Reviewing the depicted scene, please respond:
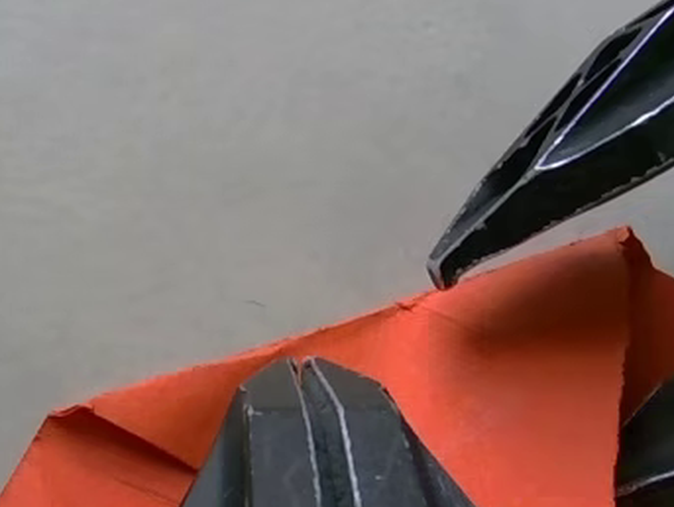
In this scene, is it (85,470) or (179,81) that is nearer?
(85,470)

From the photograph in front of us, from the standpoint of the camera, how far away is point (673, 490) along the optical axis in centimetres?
9.5

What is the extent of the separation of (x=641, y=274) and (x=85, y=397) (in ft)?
0.295

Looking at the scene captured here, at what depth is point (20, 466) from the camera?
9.7 centimetres

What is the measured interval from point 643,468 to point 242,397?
0.054 meters

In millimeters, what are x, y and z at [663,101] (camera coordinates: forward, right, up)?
(107, 41, 19)

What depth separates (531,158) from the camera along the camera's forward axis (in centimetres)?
11.3

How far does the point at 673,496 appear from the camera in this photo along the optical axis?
0.095 meters

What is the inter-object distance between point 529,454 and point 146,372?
0.178ft

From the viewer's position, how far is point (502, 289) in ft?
0.432

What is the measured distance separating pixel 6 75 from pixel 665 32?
102 mm

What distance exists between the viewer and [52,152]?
0.419 ft

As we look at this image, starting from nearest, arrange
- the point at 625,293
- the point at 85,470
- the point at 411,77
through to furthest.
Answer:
the point at 85,470 < the point at 625,293 < the point at 411,77

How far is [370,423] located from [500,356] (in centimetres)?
5.1

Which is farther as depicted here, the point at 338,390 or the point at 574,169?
the point at 574,169

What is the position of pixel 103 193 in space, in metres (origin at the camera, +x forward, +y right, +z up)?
(0.127, -0.039, 0.010)

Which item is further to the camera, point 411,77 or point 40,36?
point 411,77

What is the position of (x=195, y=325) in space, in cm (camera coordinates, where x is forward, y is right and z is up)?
(11.8, -2.2, -1.1)

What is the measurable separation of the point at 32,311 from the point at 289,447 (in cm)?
5.9

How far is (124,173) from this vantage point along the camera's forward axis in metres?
0.130

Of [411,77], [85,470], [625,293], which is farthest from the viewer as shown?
[411,77]

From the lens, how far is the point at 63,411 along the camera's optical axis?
0.103m

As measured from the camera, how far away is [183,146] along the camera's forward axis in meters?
0.138
